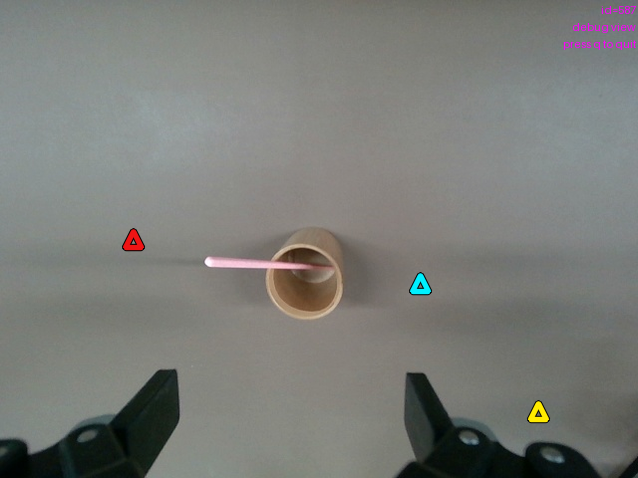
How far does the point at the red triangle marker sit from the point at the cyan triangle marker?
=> 39.9 centimetres
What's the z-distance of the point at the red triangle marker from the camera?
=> 53.3 centimetres
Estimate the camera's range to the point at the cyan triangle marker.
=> 52.1 centimetres
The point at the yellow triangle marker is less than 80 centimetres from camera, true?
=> yes
